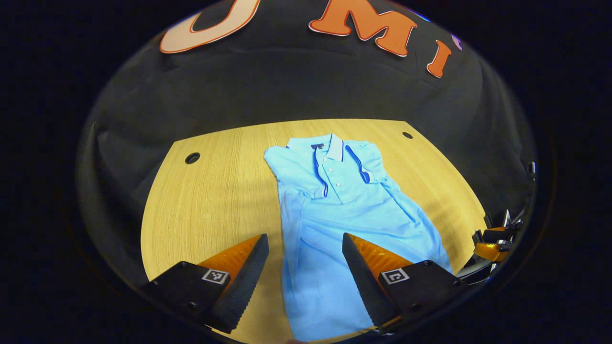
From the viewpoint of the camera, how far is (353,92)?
1.486 ft

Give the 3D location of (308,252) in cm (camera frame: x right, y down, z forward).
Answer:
(0.5, 15.4, 24.1)

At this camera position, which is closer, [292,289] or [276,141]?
[292,289]

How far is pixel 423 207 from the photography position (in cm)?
31.0

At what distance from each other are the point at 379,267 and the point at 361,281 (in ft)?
0.059

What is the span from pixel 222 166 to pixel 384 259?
42.2 cm

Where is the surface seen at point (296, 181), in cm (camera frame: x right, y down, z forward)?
(-2.0, 1.4, 34.7)

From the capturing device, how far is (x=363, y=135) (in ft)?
1.695

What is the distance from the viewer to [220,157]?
0.402 metres

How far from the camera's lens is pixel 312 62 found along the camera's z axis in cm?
31.9

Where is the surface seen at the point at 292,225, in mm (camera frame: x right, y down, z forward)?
(-24, 105, 272)

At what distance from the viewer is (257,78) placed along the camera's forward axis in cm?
33.1

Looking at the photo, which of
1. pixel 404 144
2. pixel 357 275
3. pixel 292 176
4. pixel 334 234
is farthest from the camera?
pixel 404 144

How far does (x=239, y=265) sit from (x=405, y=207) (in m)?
0.361

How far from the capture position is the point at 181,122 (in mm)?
365

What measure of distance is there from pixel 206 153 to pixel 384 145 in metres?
0.607

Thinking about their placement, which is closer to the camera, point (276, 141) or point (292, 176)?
point (292, 176)

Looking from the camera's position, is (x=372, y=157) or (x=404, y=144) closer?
(x=372, y=157)

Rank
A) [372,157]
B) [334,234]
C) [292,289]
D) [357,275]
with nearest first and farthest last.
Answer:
[357,275]
[292,289]
[334,234]
[372,157]

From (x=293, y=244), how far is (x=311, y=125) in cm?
45.9

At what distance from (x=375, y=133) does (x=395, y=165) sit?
193 millimetres

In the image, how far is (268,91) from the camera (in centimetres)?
39.0

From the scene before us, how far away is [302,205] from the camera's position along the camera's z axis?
301mm
